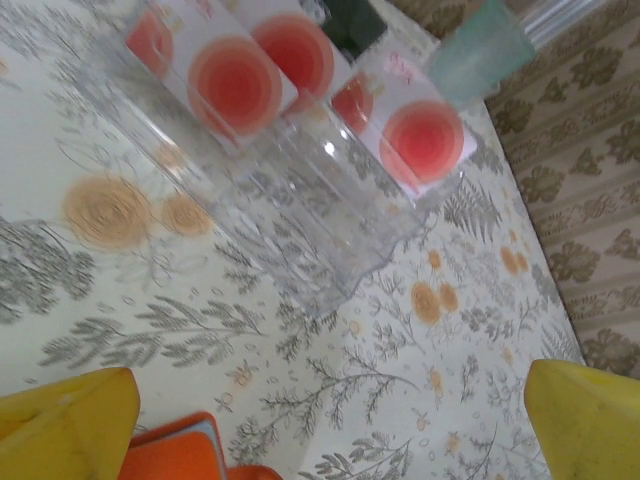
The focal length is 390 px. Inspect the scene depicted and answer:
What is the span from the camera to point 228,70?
0.711 ft

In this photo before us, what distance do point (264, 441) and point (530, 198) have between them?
2.077 feet

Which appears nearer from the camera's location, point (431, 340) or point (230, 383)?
point (230, 383)

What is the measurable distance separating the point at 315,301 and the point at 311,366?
43 millimetres

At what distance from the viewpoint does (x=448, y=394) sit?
1.056 ft

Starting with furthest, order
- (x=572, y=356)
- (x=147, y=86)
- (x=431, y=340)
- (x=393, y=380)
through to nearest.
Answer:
1. (x=572, y=356)
2. (x=431, y=340)
3. (x=393, y=380)
4. (x=147, y=86)

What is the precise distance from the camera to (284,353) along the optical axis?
0.775 ft

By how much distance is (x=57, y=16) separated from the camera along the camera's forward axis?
0.723 ft

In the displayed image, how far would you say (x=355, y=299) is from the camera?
0.293 metres

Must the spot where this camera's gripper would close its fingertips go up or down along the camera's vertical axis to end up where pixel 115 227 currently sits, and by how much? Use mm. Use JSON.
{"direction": "up", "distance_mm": 41}

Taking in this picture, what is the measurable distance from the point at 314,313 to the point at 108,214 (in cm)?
13.7

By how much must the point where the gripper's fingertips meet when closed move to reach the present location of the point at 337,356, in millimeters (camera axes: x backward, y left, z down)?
(-168, -8, 44)

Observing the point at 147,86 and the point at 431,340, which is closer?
the point at 147,86

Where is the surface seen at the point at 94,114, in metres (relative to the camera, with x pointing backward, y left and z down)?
(-0.213, 0.127, -0.070)

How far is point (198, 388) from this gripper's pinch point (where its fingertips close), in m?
0.128

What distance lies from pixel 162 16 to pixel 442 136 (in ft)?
0.573

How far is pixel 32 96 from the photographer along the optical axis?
195 millimetres

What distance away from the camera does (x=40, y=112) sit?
0.641 ft

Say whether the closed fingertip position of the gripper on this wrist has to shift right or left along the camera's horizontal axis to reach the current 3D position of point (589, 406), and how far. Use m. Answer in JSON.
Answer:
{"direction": "right", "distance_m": 0.048}

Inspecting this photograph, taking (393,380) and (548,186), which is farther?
(548,186)

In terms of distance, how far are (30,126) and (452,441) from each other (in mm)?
345

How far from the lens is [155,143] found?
23.1cm

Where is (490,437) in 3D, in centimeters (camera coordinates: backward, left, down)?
(-33.7, -14.6, 17.2)

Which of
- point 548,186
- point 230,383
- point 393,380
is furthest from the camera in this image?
point 548,186

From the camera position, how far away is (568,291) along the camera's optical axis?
61.3cm

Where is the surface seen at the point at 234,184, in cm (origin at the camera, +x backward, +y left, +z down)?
(-25.7, 5.9, -3.7)

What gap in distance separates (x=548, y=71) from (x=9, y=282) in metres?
0.785
